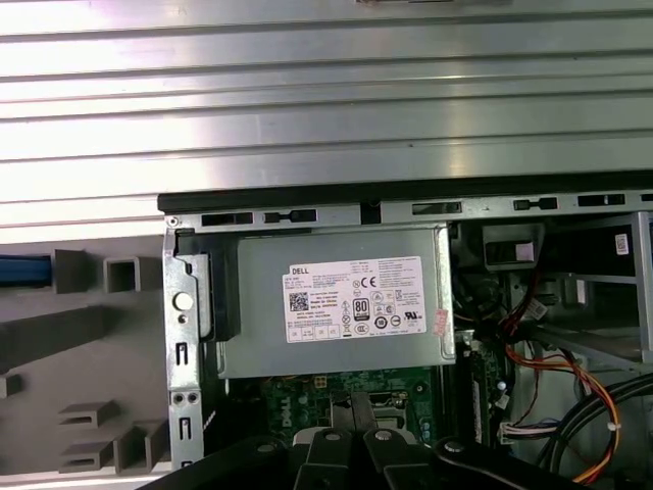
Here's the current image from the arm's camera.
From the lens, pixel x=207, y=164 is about 381mm away.
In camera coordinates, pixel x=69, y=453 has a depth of 344mm.
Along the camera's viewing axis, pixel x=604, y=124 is 391mm out.
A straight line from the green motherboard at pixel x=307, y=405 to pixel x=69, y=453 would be 209mm long.
